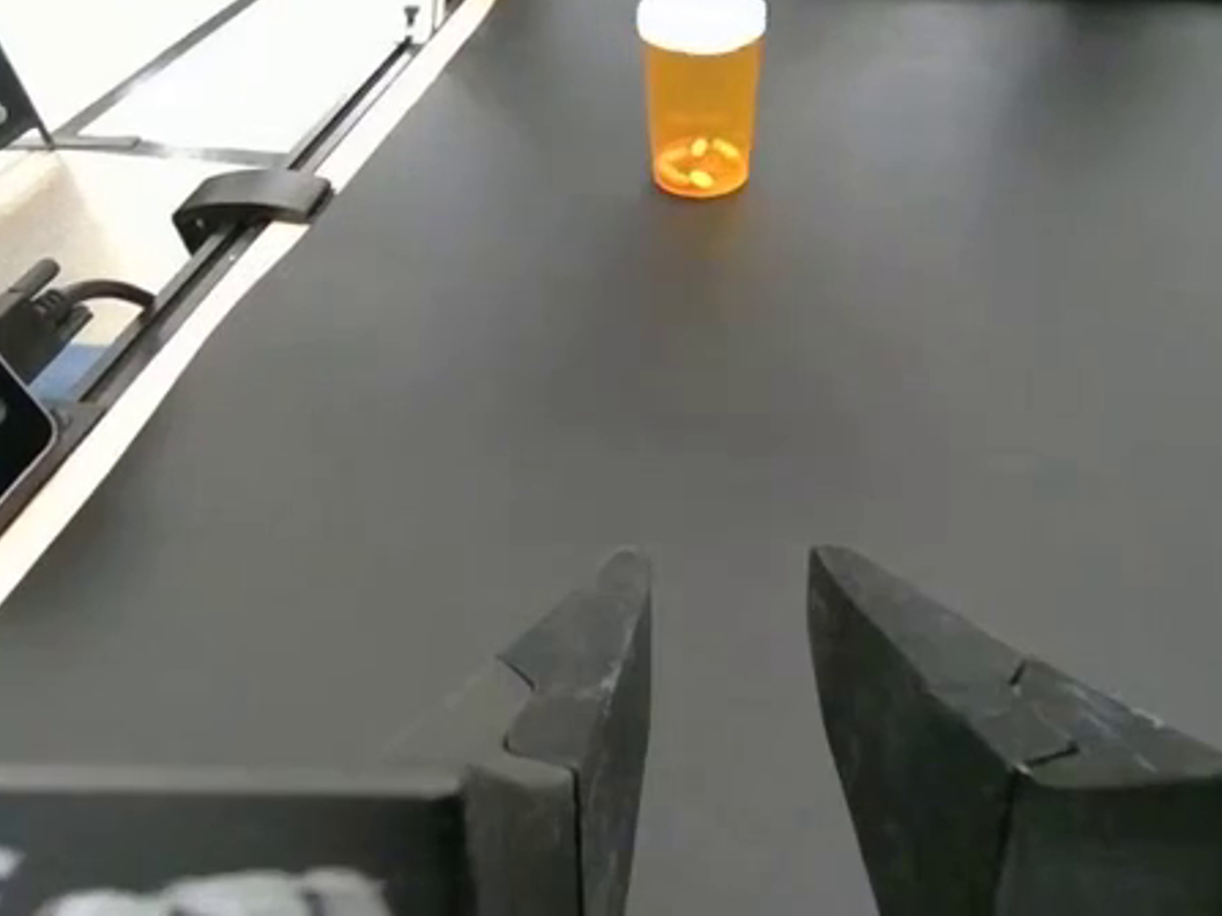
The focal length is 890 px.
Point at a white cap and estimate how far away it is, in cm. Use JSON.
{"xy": [703, 17], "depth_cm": 31.3}
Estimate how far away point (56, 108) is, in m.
2.169
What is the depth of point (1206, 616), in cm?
21.5
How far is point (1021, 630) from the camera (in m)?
0.214
